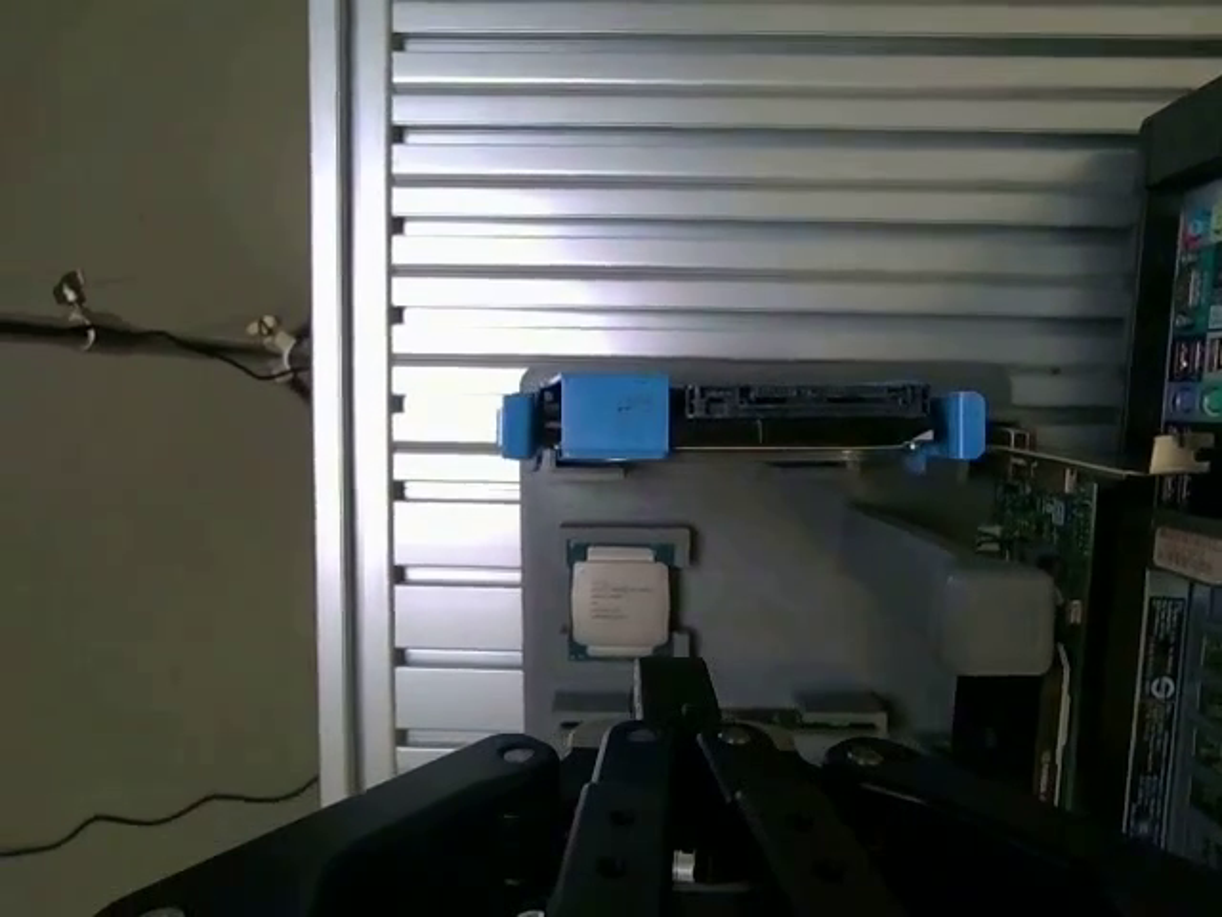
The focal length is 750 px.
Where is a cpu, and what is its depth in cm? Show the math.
Location: (621, 598)
Edge pixels: (620, 547), (620, 658)
Size in the image = 658 - 547 = 111 px
Real size ≈ 4.7 cm
Distance from the camera = focal length * real size / size in the image = 750 * 4.7 / 111 = 31.8 cm
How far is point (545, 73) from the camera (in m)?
0.322
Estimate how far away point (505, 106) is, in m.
0.324
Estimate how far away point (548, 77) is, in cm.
32.2
